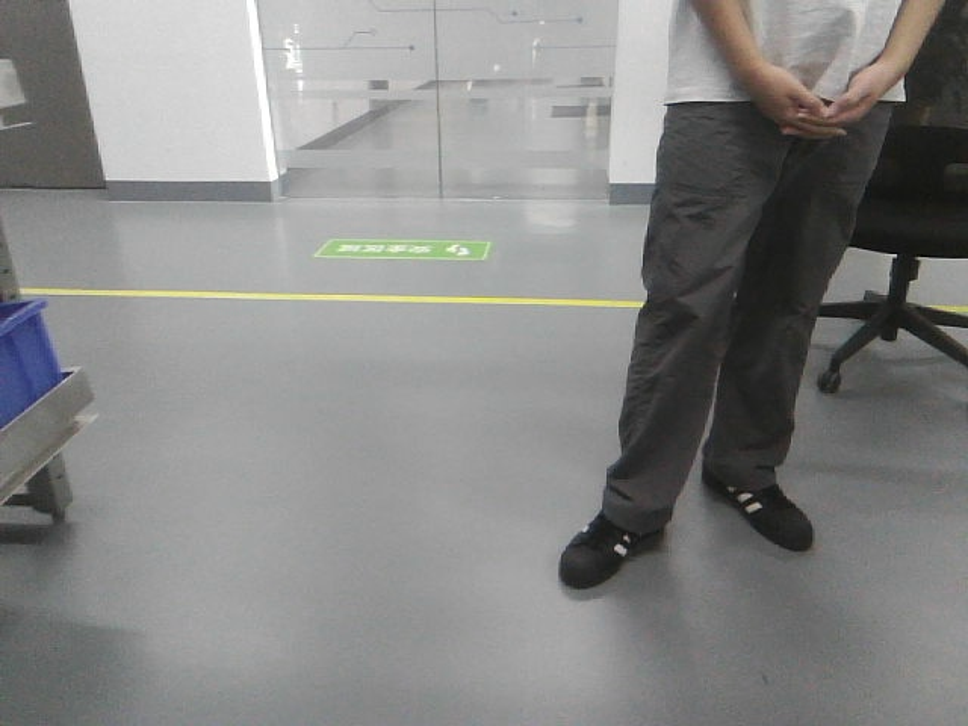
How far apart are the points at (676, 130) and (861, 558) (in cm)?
86.7
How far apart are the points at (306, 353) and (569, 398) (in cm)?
89.0
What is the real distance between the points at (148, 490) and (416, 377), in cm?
78.1
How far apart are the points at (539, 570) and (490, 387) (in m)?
0.73
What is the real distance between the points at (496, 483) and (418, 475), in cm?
19.0
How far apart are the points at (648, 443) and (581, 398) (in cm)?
60.1
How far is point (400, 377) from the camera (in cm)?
215.7
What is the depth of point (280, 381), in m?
2.14
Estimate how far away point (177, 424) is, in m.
2.00
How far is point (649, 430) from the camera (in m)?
1.36
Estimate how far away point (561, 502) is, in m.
1.59
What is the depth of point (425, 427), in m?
1.88
